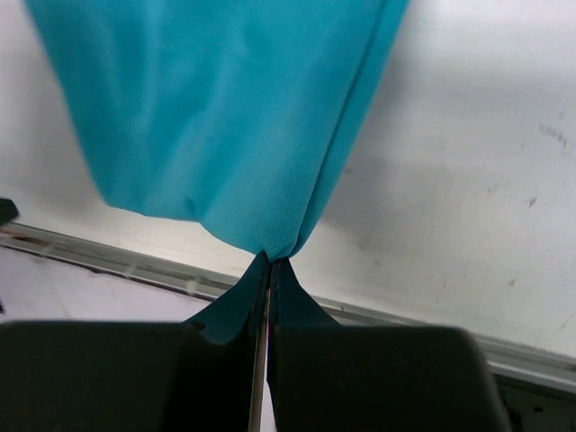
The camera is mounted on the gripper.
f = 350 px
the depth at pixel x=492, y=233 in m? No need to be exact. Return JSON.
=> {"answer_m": 0.20}
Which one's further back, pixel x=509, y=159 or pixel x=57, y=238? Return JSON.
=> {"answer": "pixel x=57, y=238"}
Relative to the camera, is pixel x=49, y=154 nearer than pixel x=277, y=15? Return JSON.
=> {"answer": false}
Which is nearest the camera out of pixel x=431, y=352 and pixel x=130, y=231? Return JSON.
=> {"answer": "pixel x=431, y=352"}
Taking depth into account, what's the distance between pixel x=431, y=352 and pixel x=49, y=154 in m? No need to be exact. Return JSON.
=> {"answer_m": 0.32}
